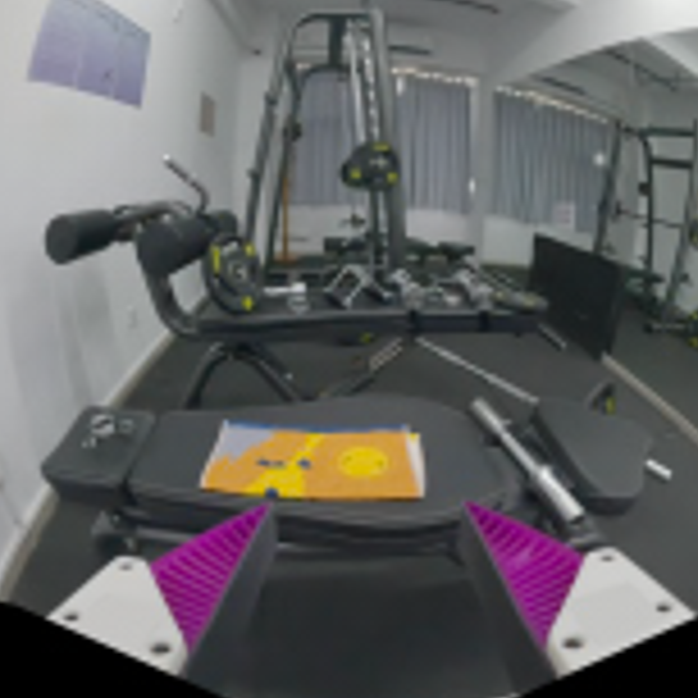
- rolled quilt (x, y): not in frame
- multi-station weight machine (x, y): <371, 166>
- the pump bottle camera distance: pump bottle not found
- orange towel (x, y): <330, 458>
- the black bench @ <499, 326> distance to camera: 126 cm
